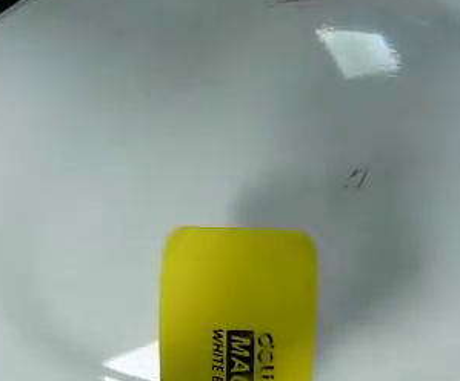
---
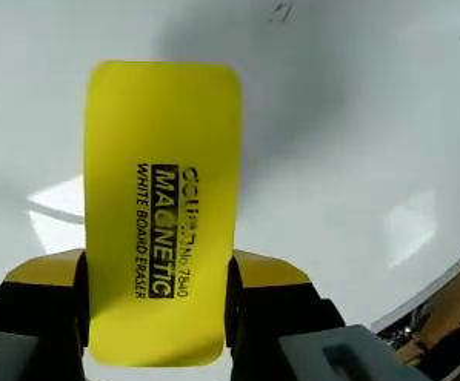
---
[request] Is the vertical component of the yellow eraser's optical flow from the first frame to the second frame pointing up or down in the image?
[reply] up
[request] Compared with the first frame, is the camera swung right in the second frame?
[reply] yes
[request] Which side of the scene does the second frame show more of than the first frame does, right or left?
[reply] right
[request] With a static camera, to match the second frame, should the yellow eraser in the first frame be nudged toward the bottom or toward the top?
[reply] toward the top
